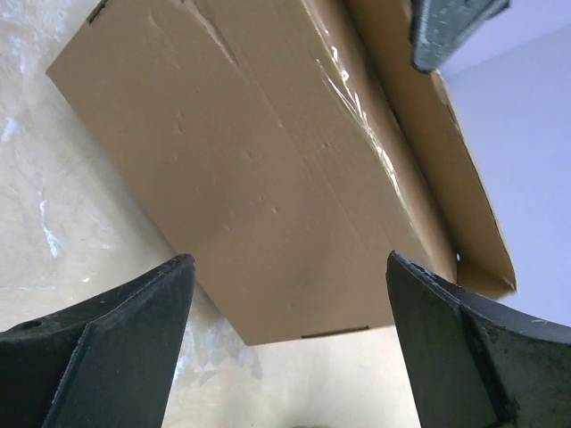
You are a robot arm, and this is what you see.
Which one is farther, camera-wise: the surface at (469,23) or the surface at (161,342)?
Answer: the surface at (469,23)
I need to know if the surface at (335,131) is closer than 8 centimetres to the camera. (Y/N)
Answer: N
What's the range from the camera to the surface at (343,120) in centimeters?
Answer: roughly 17.8 centimetres
